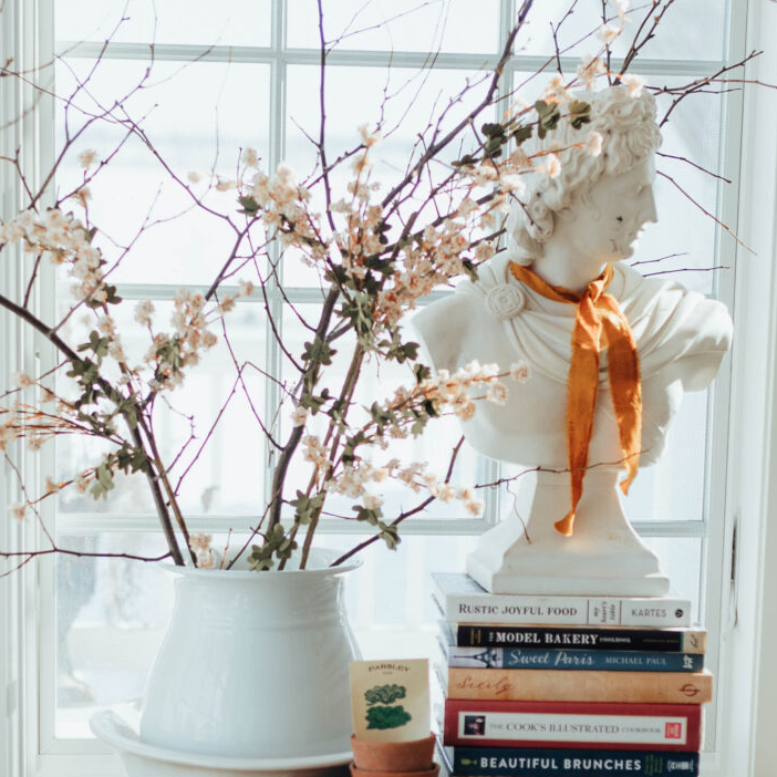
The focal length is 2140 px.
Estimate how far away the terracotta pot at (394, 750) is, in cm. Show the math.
Endpoints: (352, 752), (435, 753)
Actual size ≈ 8.9 cm
Apparent size = √((435 − 352)² + (753 − 752)²) = 83 px
Depth = focal length × actual size ÷ apparent size = 2140 × 8.9 ÷ 83 = 229.5 cm
